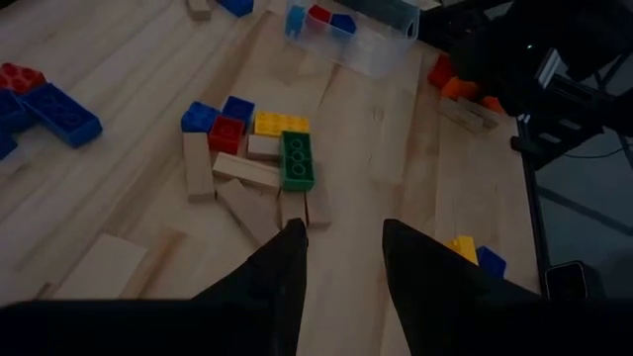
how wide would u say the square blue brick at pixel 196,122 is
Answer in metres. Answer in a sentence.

For the square blue brick at pixel 196,122, the width is 0.031 metres.

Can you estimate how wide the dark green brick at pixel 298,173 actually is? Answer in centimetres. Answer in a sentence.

The breadth of the dark green brick at pixel 298,173 is about 3.3 centimetres.

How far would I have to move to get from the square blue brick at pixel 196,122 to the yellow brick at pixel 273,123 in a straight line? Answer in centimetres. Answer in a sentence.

The segment joining the square blue brick at pixel 196,122 and the yellow brick at pixel 273,123 has a length of 8.5 centimetres.

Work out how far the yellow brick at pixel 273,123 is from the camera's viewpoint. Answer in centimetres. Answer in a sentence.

The z-distance from the camera to the yellow brick at pixel 273,123 is 37.7 centimetres.

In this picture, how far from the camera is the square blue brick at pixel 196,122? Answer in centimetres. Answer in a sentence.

The square blue brick at pixel 196,122 is at a depth of 34.7 centimetres.

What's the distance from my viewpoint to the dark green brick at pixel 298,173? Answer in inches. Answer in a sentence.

The distance between the lens and the dark green brick at pixel 298,173 is 13.3 inches.

